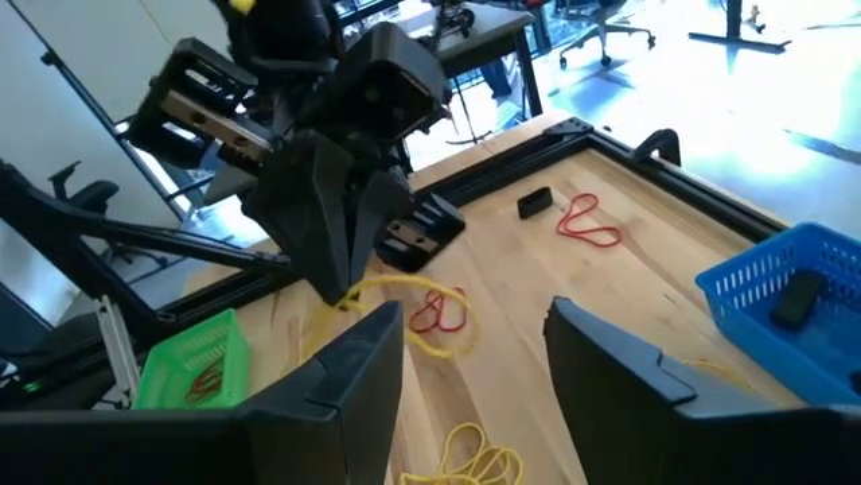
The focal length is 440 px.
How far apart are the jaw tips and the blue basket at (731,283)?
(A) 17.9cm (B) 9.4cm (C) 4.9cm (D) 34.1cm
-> (D)
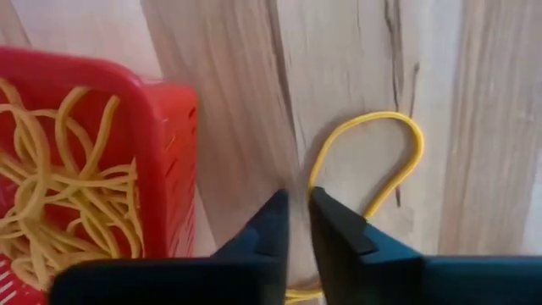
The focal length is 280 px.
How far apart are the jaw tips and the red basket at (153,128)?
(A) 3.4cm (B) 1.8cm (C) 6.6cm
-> (C)
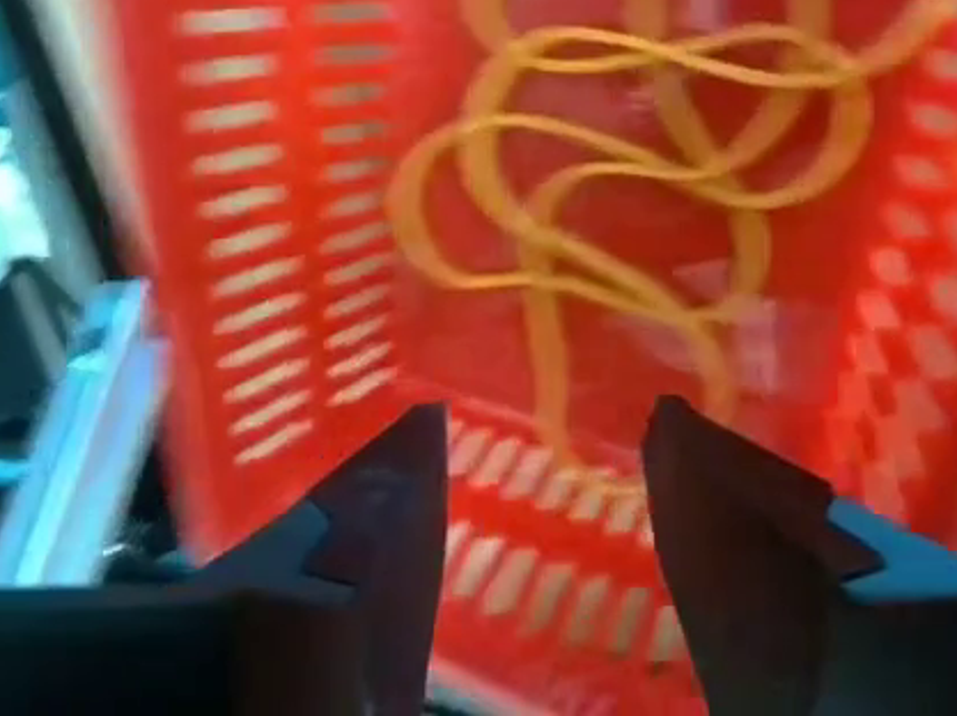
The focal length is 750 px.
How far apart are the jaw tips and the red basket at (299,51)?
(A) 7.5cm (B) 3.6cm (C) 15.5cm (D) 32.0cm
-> (A)
